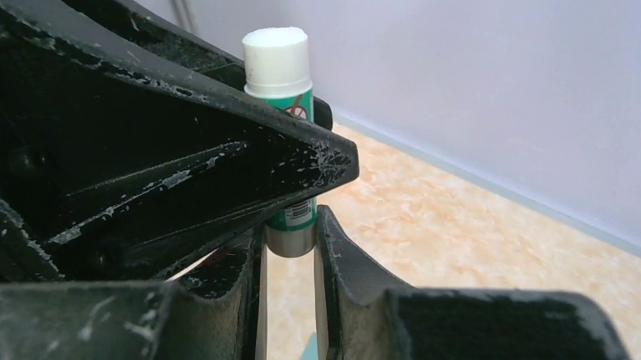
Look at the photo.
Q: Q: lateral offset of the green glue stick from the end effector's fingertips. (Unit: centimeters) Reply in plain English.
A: Around 0.3 cm to the left.
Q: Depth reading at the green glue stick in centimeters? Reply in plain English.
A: About 9.1 cm.
